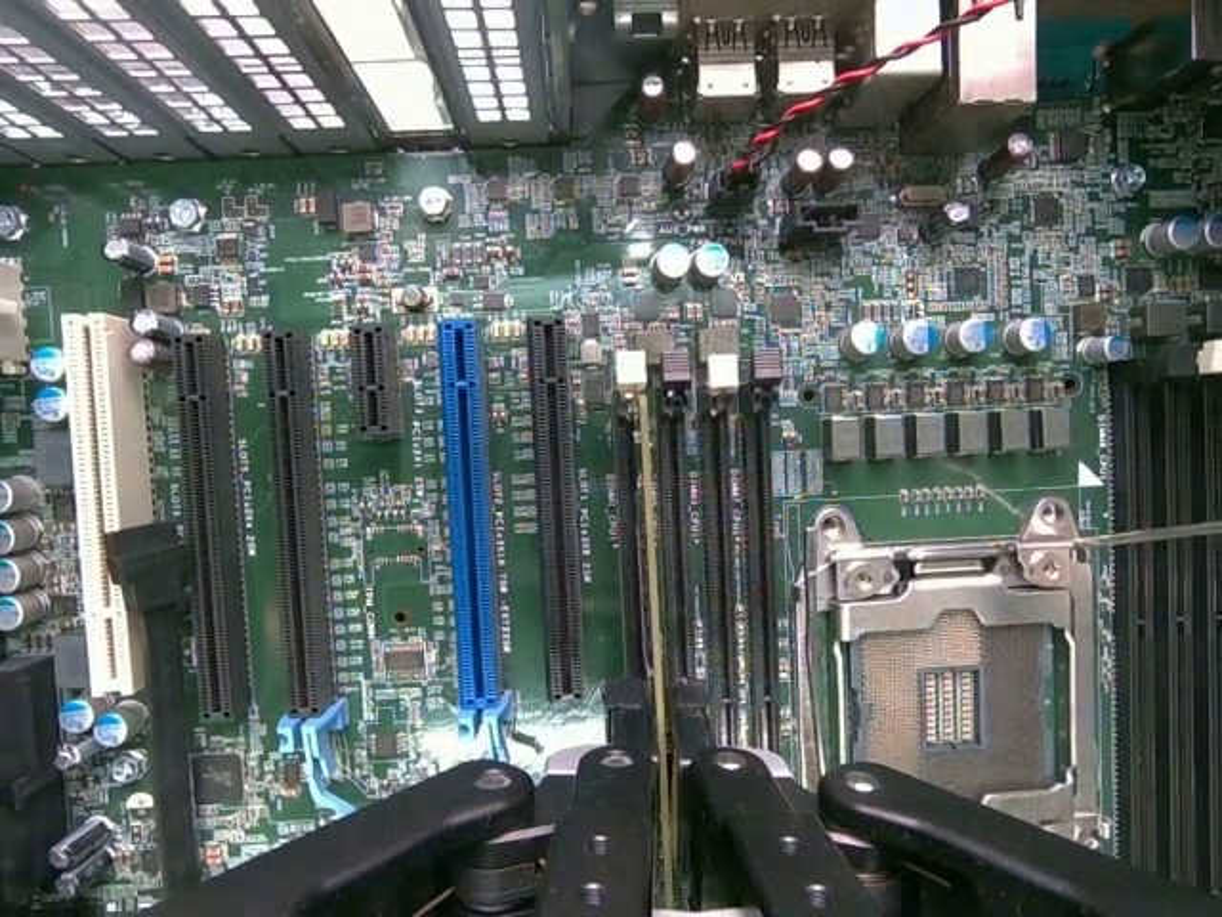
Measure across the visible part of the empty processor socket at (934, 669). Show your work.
Real span ≈ 6.9 cm
Edges: (832, 673), (1097, 664)
Span in pixels = √((1097 − 832)² + (673 − 664)²) = 265 px
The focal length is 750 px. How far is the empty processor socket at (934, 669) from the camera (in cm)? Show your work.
Depth = focal length × real span ÷ span in pixels = 750 × 6.9 ÷ 265 = 19.5 cm
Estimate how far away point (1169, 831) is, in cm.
19.2
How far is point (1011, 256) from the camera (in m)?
0.188
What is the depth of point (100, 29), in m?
0.124
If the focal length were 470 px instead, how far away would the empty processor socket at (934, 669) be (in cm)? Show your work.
Depth = focal length × real span ÷ span in pixels = 470 × 6.9 ÷ 265 = 12.2 cm
